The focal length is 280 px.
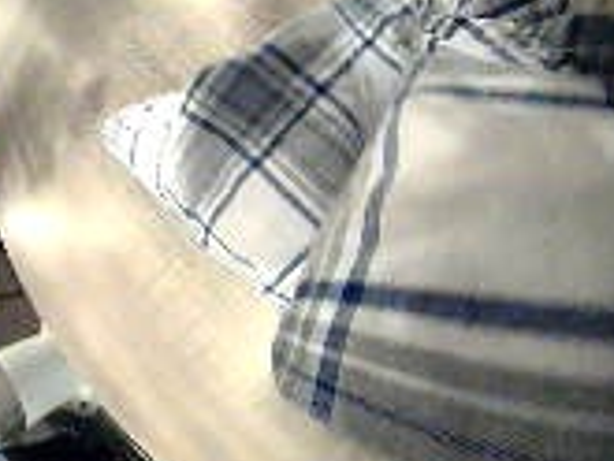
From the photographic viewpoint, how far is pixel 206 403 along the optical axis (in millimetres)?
163

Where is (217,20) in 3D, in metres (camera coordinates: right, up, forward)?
(-0.051, 0.125, 0.139)

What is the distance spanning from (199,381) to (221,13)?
23.1 centimetres

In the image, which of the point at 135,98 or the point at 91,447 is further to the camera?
the point at 91,447

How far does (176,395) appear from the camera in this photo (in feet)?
0.547

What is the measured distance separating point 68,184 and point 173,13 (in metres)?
0.142

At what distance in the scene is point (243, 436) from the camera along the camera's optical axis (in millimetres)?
161

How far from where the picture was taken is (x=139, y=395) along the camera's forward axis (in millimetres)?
173

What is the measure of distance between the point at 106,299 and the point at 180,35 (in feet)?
0.605

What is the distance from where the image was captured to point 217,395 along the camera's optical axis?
0.161 metres

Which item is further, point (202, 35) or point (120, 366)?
point (120, 366)

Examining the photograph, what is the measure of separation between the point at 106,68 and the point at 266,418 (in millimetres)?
263

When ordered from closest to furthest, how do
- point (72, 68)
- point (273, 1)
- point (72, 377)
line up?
1. point (273, 1)
2. point (72, 68)
3. point (72, 377)

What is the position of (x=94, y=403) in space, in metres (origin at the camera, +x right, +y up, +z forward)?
(-0.296, -0.240, 0.286)

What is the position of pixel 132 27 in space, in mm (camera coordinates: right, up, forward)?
(-119, 144, 148)

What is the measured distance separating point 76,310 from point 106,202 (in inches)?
3.83

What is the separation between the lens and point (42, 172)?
0.565 ft

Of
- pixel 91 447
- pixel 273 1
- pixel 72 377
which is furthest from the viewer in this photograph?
pixel 91 447

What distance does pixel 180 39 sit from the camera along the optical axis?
0.143 meters

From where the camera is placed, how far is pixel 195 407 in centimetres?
16.5

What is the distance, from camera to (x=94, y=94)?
157 millimetres

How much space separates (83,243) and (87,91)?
0.113 metres

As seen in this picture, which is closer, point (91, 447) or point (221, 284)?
point (221, 284)
